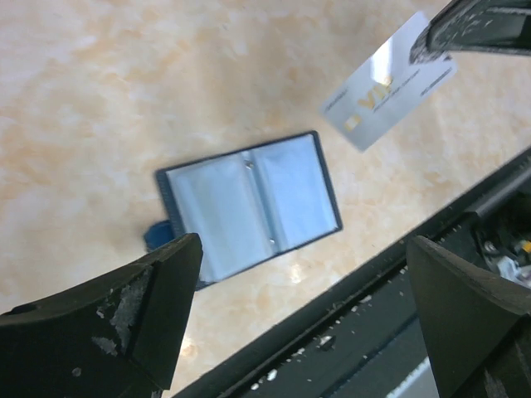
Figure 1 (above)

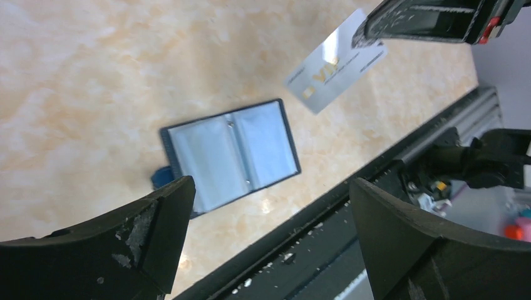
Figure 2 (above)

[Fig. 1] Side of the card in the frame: right.
